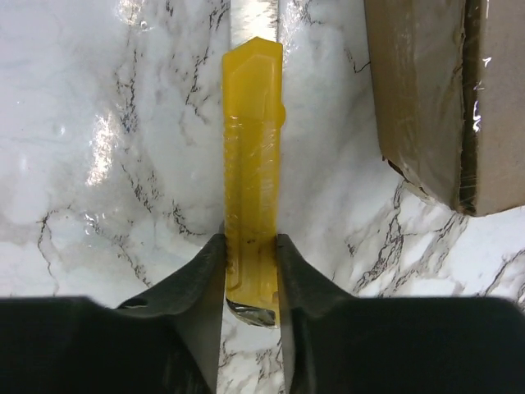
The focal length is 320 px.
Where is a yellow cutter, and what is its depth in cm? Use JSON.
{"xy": [253, 148], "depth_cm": 12.6}
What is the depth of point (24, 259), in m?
0.148
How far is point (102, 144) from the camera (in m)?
0.132
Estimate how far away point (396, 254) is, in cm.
16.5
